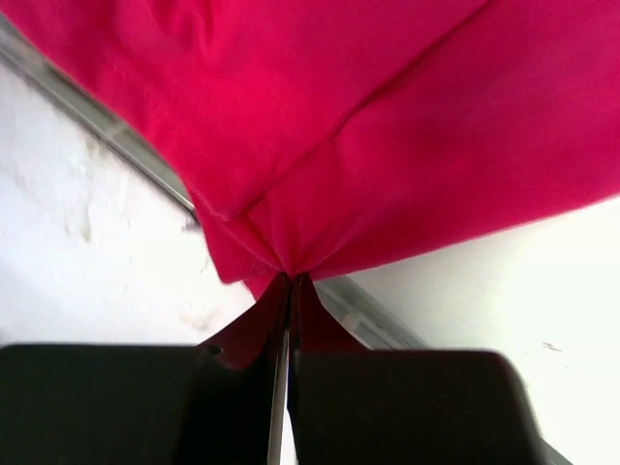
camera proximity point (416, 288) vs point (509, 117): point (509, 117)
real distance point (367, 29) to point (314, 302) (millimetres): 84
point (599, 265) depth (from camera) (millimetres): 132
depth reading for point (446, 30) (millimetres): 108
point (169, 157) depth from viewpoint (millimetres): 158
